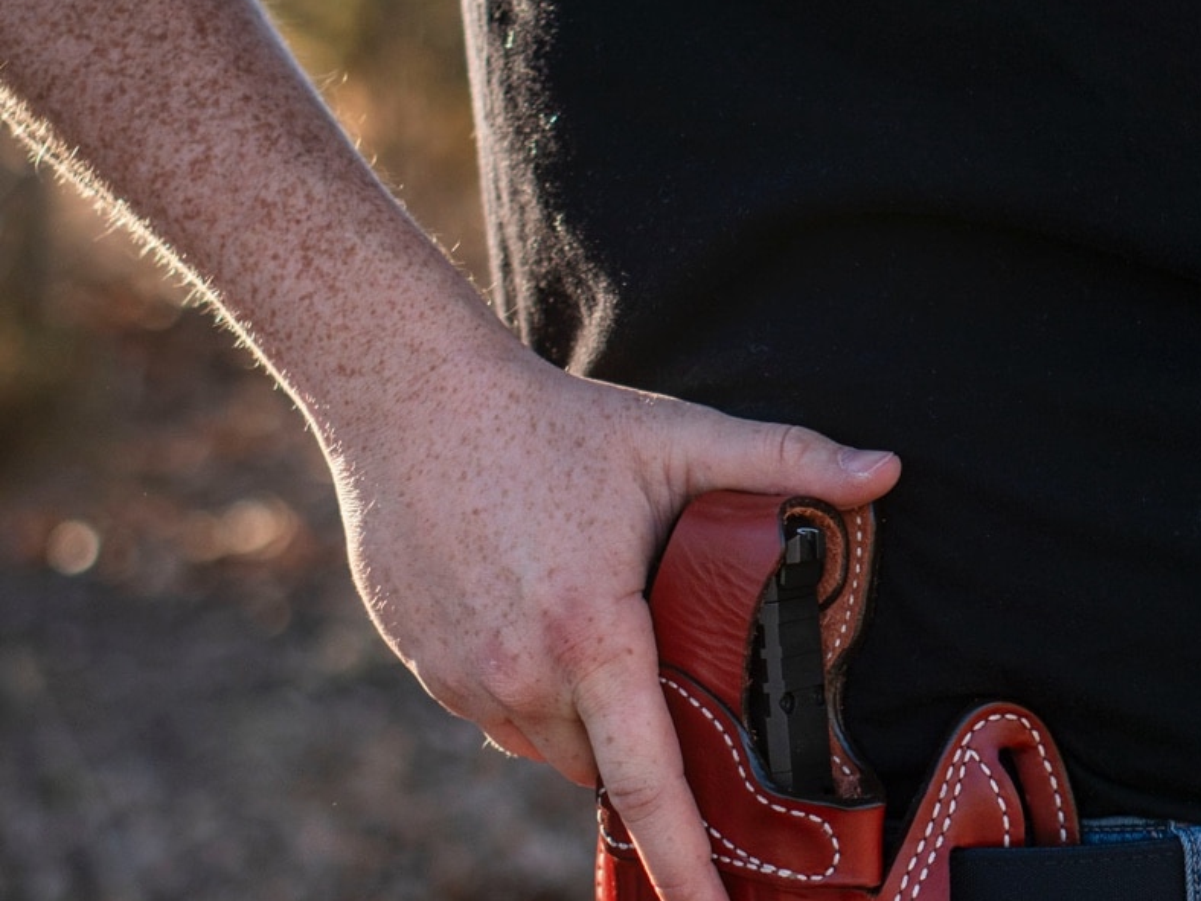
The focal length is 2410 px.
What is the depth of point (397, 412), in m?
0.65
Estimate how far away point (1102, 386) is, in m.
0.65
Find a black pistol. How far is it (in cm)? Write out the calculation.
Pixel: (793, 673)
Edge pixels: (793, 520), (793, 791)
Span in the image = 791 - 520 = 271 px
Actual span ≈ 7.5 cm
Distance from the camera = focal length * actual span / span in the image = 2410 * 7.5 / 271 = 66.7 cm
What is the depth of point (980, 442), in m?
0.65
